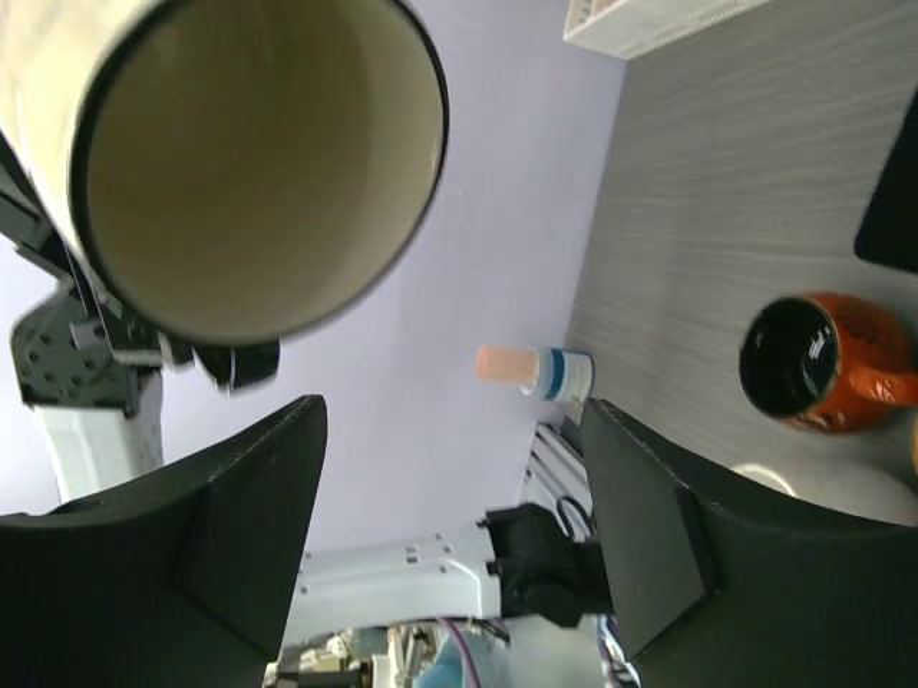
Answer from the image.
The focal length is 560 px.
How far do the arm's fingertips sit from the mug at (824, 357) in metres? 0.295 m
